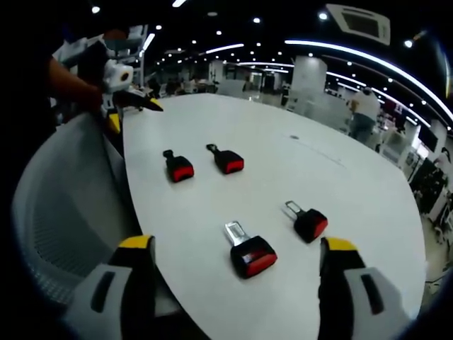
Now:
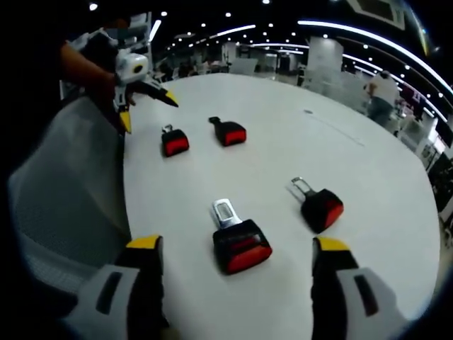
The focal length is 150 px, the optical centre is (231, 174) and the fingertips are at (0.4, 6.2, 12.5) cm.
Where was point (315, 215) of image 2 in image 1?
[305, 229]
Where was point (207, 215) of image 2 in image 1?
[220, 234]
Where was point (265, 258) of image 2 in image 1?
[272, 264]
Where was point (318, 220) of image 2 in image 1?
[308, 233]
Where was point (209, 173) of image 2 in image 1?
[216, 199]
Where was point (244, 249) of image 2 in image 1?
[256, 257]
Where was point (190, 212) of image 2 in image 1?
[205, 232]
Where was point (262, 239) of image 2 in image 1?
[269, 249]
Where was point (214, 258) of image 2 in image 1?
[233, 268]
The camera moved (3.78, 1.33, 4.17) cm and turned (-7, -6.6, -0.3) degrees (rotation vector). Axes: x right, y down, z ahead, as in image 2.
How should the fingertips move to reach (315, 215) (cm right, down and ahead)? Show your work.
In image 1: (305, 229)
Lens distortion: too large to triangulate
Estimated depth ≈ 15.3 cm
Right of the camera ≈ 10.0 cm
Down from the camera ≈ 4.9 cm
From the fingertips = (right, down, depth) - fingertips = (10.0, 4.9, 15.3) - (0.4, 6.2, 12.5) = (9.6, -1.3, 2.8) cm
Is that point where the fingertips would close? no
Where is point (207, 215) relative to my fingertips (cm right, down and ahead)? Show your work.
In image 1: (220, 234)
Lens distortion: small
With the camera's turn undone = (220, 234) rotated by (7, 6.6, 0.3) degrees = (237, 214)
Parallax in x = 237 - 207 = 30 px
Pixels from centre = 237 - 231 = 6 px
Depth = (focal length × move right - pixels from centre × move ahead) / parallax = (150 × 3.78 - 6 × 4.17) / 30 = (567 - 25.02) / 30 = 541.98 / 30 = 18.1 cm
Right of the camera ≈ -3.0 cm
Down from the camera ≈ 5.2 cm
From the fingertips = (right, down, depth) - fingertips = (-3.0, 5.2, 18.1) - (0.4, 6.2, 12.5) = (-3.4, -1.0, 5.6) cm
Is that point where the fingertips would close? no
